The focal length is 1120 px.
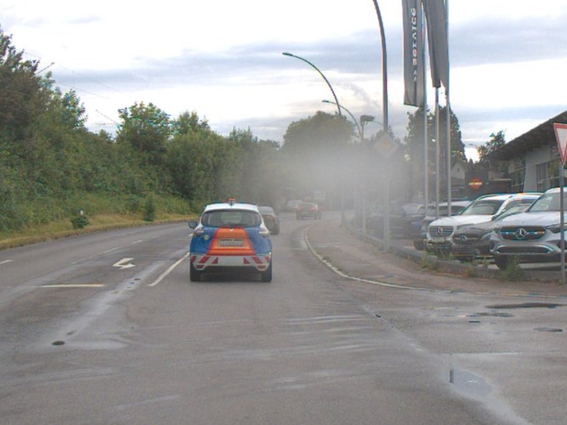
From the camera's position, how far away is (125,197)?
7738 centimetres

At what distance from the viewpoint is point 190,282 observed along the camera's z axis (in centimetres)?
2371

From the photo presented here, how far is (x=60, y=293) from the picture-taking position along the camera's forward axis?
2064 cm

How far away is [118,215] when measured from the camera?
238 ft

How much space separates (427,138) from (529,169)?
36941mm

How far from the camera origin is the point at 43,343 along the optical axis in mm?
12806

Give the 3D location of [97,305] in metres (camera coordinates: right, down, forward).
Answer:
(-2.99, 1.42, 18.05)

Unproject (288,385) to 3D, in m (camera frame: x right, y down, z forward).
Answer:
(0.04, 1.46, 9.99)

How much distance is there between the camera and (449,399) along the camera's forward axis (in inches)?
366

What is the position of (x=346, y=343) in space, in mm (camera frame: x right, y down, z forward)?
(725, 1454, 13140)

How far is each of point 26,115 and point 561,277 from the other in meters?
39.3

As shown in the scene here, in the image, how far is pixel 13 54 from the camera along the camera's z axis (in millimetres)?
58592

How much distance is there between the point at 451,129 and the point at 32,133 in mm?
29931

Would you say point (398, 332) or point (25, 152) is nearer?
point (398, 332)

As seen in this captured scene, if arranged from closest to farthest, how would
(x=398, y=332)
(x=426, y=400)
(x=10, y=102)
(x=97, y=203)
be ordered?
(x=426, y=400) < (x=398, y=332) < (x=10, y=102) < (x=97, y=203)

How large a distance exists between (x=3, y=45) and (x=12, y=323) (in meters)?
42.7

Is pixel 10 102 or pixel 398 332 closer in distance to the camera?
pixel 398 332

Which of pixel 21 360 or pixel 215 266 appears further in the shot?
pixel 215 266

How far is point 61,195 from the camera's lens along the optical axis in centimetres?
6137

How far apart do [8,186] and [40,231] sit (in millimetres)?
2487

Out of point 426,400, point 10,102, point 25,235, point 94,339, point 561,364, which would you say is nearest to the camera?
point 426,400

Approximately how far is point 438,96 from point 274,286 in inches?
580

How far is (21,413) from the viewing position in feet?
27.6
